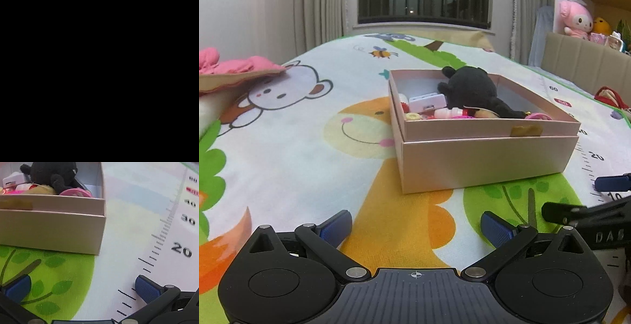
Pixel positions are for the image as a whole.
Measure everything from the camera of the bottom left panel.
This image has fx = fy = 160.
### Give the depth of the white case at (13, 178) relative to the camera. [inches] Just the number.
8.8

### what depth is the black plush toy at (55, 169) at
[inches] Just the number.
8.3

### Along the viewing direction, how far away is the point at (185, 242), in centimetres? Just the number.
20.9

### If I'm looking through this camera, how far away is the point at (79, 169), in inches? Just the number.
10.2

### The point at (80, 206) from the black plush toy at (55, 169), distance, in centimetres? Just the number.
11.7

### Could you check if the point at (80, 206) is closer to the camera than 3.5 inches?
no

